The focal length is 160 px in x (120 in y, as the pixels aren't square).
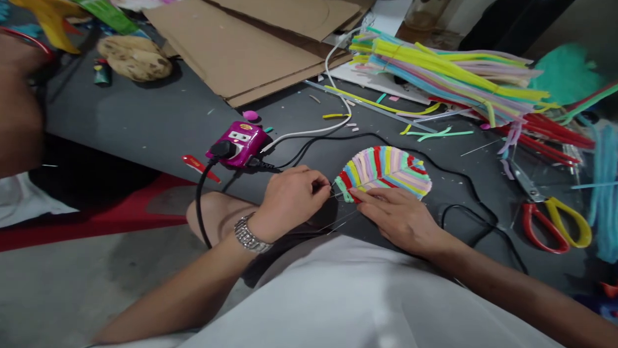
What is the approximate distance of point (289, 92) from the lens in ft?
1.113

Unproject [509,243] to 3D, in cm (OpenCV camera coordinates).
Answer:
(32.9, 15.3, 21.7)

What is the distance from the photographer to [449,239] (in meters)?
0.188

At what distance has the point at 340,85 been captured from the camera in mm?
326

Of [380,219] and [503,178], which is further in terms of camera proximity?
[503,178]

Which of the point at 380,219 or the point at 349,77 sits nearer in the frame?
the point at 380,219

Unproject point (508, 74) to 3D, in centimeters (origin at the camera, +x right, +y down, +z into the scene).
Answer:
(34.6, -23.0, 22.6)

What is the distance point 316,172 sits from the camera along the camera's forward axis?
0.803 ft

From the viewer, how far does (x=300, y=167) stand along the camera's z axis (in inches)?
10.31

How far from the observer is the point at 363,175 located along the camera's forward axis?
0.271m

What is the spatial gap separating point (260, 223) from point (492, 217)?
36.8cm

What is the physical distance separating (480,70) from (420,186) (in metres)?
0.299

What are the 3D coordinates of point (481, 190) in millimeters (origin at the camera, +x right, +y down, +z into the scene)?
(305, 38, 241)

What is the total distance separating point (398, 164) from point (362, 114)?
0.150 metres

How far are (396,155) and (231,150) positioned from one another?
11.17 inches

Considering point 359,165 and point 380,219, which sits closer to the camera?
point 380,219

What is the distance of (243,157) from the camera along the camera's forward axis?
290mm

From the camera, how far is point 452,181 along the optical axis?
0.832 feet

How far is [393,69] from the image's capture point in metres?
0.267

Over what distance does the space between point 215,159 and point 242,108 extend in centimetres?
15.7

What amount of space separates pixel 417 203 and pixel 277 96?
14.39 inches
